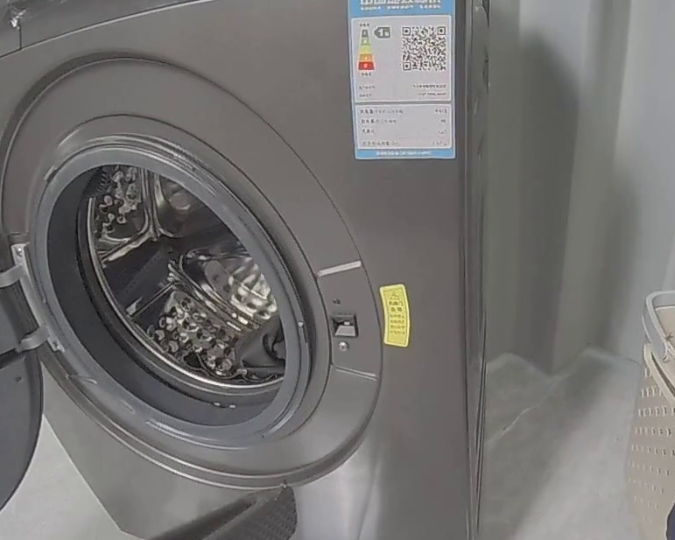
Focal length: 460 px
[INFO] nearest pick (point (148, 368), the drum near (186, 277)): Point (148, 368)
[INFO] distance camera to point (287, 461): 0.486 m
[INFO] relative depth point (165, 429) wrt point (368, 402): 0.121 m
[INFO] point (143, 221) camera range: 0.789 m
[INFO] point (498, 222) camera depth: 0.843 m
